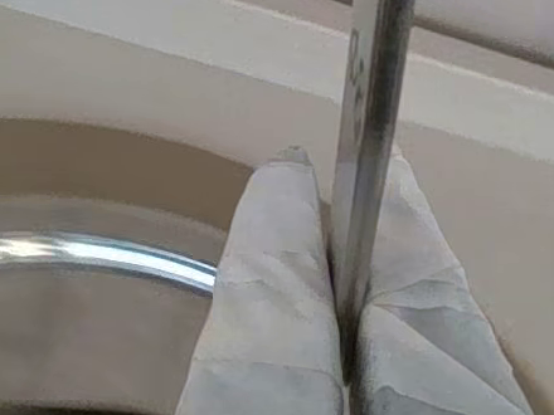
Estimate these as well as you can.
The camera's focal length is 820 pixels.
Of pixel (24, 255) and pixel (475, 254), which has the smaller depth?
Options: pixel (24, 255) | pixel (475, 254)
pixel (24, 255)
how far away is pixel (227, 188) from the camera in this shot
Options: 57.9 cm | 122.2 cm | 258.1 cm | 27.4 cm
27.4 cm
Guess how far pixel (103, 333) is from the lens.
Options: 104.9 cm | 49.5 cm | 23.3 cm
23.3 cm
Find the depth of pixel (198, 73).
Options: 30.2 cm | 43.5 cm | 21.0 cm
30.2 cm
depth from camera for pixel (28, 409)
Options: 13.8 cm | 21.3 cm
21.3 cm
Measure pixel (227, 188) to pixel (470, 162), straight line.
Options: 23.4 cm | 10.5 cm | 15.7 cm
10.5 cm
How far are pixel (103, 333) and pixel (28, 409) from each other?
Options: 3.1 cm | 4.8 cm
3.1 cm
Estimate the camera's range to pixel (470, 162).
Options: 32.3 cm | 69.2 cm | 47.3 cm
32.3 cm
